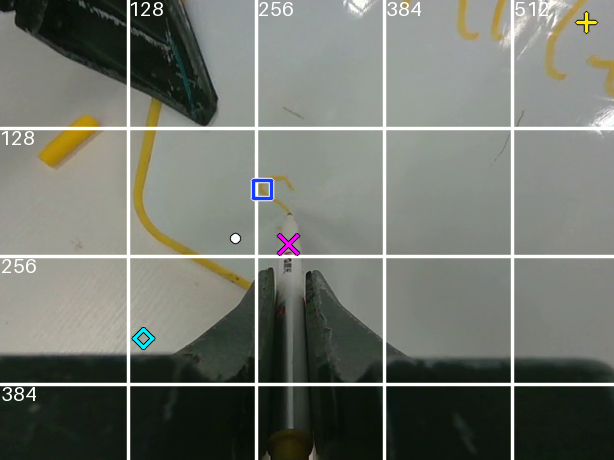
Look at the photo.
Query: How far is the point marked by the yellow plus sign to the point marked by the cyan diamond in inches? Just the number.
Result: 10.1
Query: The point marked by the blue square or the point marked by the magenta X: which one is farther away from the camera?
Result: point marked by the blue square
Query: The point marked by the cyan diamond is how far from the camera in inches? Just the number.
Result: 9.7
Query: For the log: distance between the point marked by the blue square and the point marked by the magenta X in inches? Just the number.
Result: 2.1
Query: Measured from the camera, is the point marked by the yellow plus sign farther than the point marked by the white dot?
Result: nope
